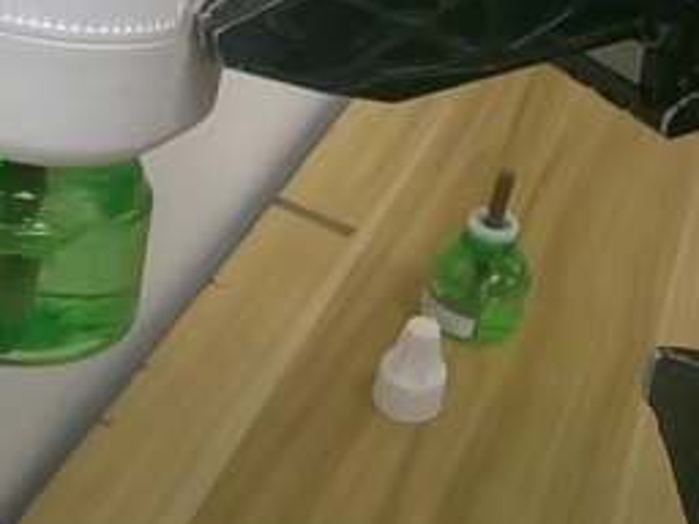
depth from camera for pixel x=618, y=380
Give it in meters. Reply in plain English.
The estimated depth of pixel x=618, y=380 from the camera is 0.467 m.
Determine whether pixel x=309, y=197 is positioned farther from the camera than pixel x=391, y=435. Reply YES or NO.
YES
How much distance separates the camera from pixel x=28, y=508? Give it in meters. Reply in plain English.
The depth at pixel x=28, y=508 is 0.373 m.
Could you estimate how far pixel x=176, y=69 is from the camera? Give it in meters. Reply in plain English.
The distance from the camera to pixel x=176, y=69 is 0.144 m.
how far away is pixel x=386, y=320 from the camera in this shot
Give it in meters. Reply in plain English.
Pixel x=386, y=320 appears at a camera distance of 0.476 m.
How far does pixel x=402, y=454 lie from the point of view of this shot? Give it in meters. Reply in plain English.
In this image, the depth of pixel x=402, y=454 is roughly 0.421 m.
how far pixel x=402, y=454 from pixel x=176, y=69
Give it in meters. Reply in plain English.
The 3D distance between pixel x=402, y=454 and pixel x=176, y=69 comes to 0.297 m.
